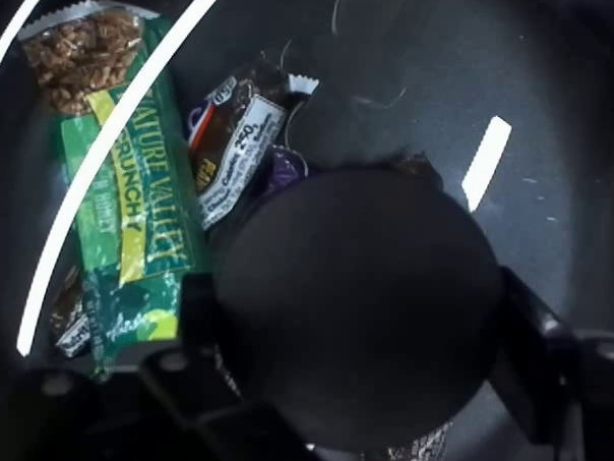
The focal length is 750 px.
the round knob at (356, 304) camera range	15 cm
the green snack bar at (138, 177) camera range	23 cm
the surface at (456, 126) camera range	28 cm
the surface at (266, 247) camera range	15 cm
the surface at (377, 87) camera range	27 cm
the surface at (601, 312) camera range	28 cm
